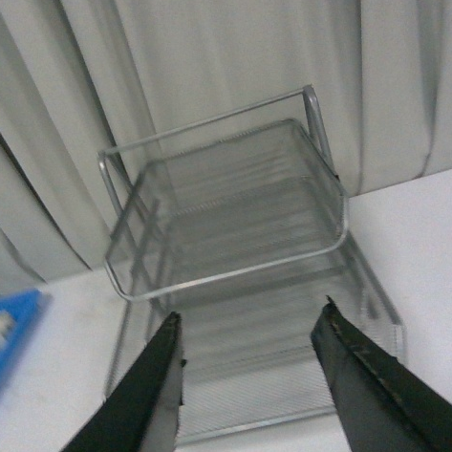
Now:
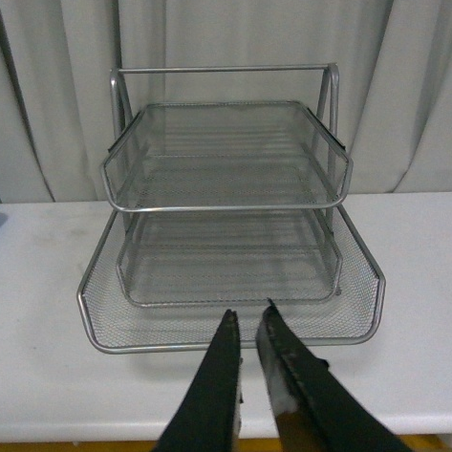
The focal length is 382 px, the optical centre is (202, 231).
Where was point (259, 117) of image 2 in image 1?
[257, 145]
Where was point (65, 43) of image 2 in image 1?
[57, 132]
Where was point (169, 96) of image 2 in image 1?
[165, 151]
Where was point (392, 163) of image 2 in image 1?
[412, 149]
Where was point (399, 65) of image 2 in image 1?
[388, 53]
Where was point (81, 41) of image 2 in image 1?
[69, 128]
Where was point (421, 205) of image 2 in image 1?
out of view
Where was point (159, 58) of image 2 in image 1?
[144, 120]
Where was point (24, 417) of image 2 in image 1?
out of view
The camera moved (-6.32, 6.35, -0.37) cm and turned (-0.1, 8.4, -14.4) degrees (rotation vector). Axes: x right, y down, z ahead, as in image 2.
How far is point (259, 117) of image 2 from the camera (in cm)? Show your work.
Match in image 1: (257, 145)
Lens distortion: small
Without the rotation = (257, 145) rotated by (0.1, -8.4, 14.4) degrees = (221, 155)
Disparity in x = 221 − 259 = -38 px
Pixels from centre = 221 − 202 = 19 px
Depth = (focal length × move right − pixels from centre × move ahead) ÷ disparity = (382 × (-6.32) − 19 × (-0.37)) ÷ (-38) = (-2414.24 − (-7.03)) ÷ (-38) = -2407.21 ÷ (-38) = 63.3 cm
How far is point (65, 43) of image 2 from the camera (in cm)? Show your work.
Match in image 1: (57, 132)
Lens distortion: small
Without the rotation = (57, 132) rotated by (0.1, -8.4, 14.4) degrees = (21, 82)
Disparity in x = 21 − 65 = -44 px
Pixels from centre = 21 − 202 = -181 px
Depth = (focal length × move right − pixels from centre × move ahead) ÷ disparity = (382 × (-6.32) − (-181) × (-0.37)) ÷ (-44) = (-2414.24 − 66.97) ÷ (-44) = -2481.21 ÷ (-44) = 56.4 cm
